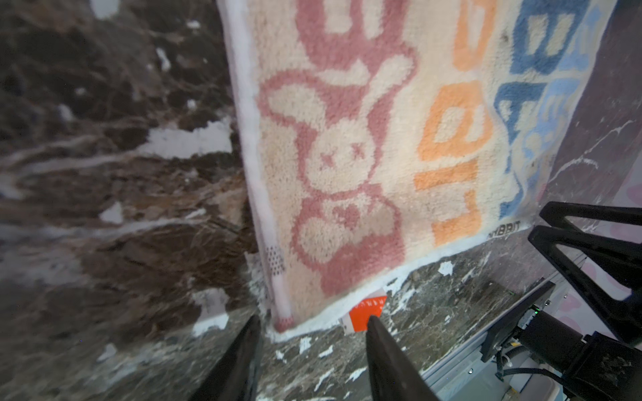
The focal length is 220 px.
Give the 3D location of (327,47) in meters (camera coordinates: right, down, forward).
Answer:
(0.005, -0.048, 0.075)

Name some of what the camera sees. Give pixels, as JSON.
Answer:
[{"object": "orange tag", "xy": [366, 310]}]

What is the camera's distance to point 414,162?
107 millimetres

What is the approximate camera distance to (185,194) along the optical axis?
2.99 inches

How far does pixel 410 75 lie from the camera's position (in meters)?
0.09

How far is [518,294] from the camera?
346 mm

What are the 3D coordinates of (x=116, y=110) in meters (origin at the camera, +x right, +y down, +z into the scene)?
(-0.053, -0.023, 0.061)

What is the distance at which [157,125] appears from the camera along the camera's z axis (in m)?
0.07

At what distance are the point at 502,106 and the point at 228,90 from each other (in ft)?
0.45

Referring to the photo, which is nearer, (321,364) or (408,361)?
(408,361)

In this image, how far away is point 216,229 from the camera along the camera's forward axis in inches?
3.36

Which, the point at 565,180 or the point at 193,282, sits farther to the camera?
the point at 565,180

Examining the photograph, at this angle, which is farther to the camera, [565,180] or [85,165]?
[565,180]

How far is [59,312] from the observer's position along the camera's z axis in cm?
7.1

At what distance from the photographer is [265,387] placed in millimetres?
134

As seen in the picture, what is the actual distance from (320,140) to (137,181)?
6.0cm

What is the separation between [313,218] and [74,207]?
0.07 meters

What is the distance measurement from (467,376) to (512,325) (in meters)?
0.10
